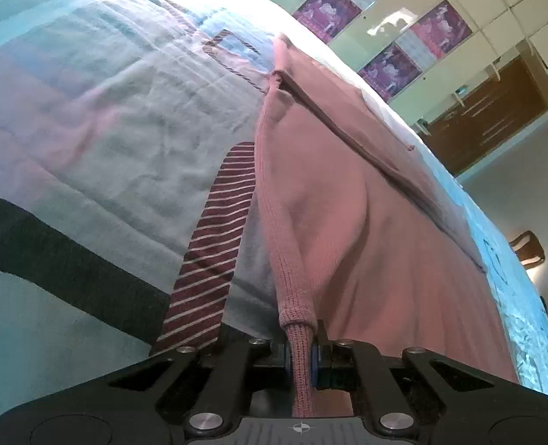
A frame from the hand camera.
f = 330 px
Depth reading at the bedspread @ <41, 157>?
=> 4.4 inches
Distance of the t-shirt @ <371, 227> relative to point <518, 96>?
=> 157.1 inches
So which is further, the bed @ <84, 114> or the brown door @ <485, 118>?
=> the brown door
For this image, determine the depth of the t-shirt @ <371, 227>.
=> 10.1 inches
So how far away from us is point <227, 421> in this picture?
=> 2.3 inches
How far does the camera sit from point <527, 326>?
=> 22.5 inches
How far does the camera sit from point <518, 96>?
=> 109.6 inches
